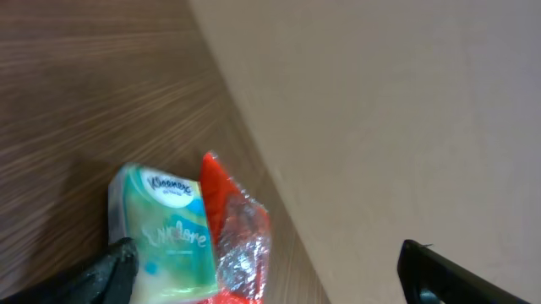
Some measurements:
The distance from the camera to the spot at x=454, y=173 is 33 cm.
The distance between the lens and the spot at x=527, y=264 is 35 cm.
Seen from the camera, the spot at x=309, y=129 lies at a depth of 36 cm.
The actual distance between the spot at x=527, y=264 and the spot at x=309, y=129 is close to 33 cm.
